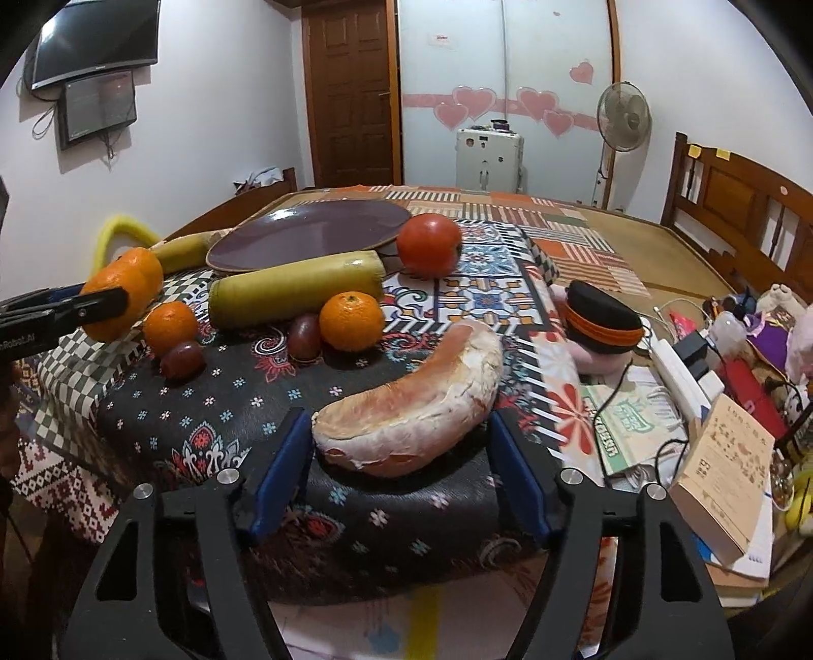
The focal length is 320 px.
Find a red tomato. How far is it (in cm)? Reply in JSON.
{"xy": [430, 244], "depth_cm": 20.4}
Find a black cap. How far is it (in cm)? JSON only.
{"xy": [602, 318], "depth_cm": 33.1}
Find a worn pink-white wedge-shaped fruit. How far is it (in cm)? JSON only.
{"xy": [417, 417], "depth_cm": 10.0}
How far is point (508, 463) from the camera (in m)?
0.085
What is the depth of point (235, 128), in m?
1.535
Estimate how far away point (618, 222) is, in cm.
100.5
